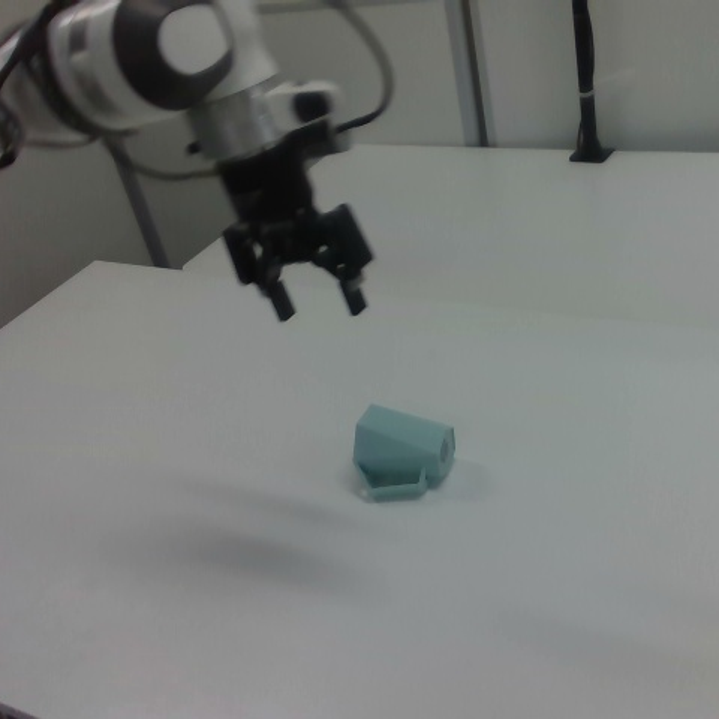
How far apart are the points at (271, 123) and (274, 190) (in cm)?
5.8
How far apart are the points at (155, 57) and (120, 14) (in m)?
0.037
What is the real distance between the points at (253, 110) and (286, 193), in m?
0.077
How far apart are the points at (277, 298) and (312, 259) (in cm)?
8.4
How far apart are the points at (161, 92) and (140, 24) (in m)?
0.048
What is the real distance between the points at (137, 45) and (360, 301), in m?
0.294
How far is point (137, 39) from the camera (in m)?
0.654
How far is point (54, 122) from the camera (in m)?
0.712
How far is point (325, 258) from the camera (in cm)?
82.8
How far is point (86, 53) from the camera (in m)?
0.664
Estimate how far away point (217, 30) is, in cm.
70.9
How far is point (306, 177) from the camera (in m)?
0.824
